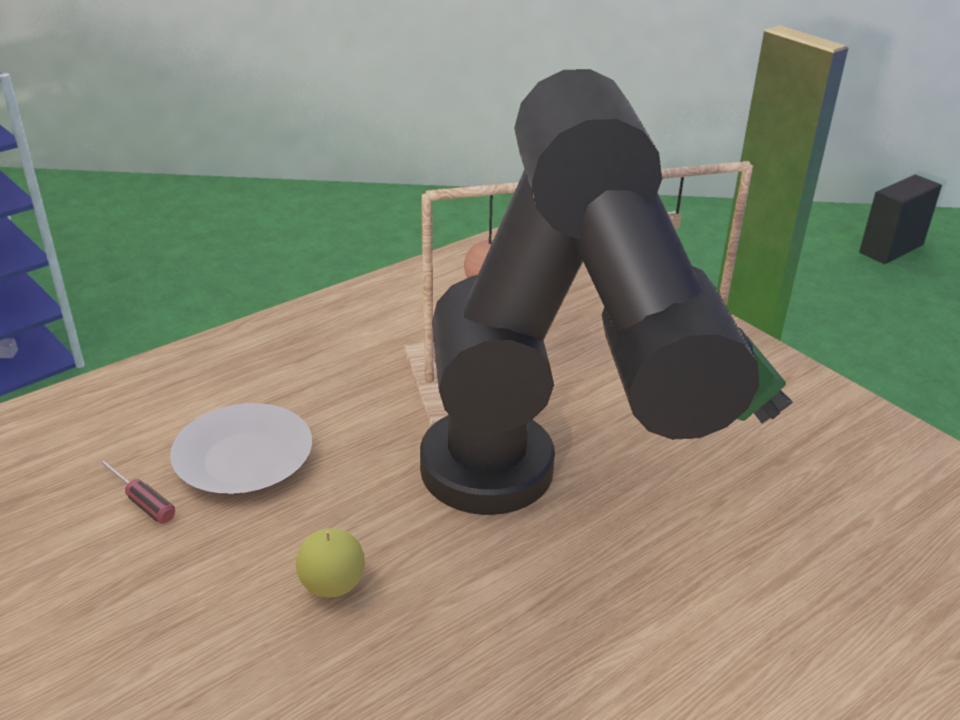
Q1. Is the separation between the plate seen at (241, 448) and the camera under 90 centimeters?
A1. no

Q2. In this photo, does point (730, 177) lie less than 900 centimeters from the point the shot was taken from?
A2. yes

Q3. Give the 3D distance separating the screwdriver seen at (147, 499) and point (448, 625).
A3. ~33 centimeters

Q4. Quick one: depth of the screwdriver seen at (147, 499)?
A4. ~99 centimeters

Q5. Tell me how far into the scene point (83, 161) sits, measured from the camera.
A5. ~368 centimeters

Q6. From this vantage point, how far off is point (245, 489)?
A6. ~101 centimeters

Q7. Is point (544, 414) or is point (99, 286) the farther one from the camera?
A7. point (99, 286)

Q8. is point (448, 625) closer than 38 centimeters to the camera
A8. no

